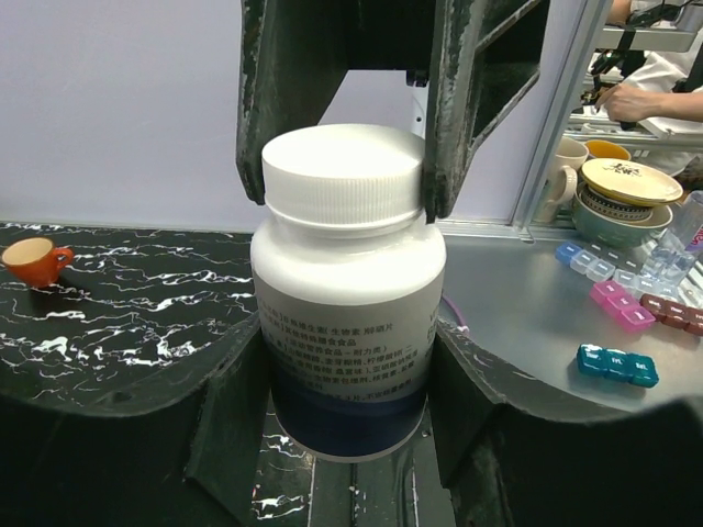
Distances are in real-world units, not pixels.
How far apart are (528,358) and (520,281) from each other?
15.6 cm

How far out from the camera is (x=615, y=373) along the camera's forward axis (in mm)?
522

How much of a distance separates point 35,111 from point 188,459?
0.83 metres

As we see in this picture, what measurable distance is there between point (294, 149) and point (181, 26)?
25.25 inches

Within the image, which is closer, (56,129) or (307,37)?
(307,37)

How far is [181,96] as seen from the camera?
0.67m

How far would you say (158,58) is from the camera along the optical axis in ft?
2.07

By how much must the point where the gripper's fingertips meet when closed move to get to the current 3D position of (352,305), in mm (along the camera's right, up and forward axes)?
(2, 11, -58)

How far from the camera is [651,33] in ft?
2.25

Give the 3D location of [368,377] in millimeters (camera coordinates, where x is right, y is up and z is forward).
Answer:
(4, -27, 105)

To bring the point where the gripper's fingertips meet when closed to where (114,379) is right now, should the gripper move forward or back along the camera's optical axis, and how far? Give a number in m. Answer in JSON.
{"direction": "forward", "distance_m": 0.359}

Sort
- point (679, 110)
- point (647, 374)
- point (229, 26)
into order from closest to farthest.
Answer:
1. point (647, 374)
2. point (229, 26)
3. point (679, 110)

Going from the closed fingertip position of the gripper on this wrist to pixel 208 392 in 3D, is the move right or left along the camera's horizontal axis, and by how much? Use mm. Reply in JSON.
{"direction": "left", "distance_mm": 26}

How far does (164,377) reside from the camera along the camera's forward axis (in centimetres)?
8.8

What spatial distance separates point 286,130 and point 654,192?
75.6 centimetres

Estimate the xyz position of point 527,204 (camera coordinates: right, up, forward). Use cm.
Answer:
(31.6, 11.4, 77.2)

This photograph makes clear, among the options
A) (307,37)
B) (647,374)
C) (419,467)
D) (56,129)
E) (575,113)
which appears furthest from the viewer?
(575,113)

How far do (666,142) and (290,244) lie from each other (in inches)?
52.97

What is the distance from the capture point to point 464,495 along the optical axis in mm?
97

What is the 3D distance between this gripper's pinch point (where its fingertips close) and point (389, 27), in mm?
110

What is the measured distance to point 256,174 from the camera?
4.25 inches

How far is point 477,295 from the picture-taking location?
2.128ft

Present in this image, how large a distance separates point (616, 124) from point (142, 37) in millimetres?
1192

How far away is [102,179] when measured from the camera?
30.04 inches

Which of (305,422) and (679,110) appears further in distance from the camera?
(679,110)

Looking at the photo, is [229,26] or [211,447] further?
[229,26]

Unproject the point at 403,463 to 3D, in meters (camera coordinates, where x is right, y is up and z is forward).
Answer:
(0.053, -0.206, 0.447)
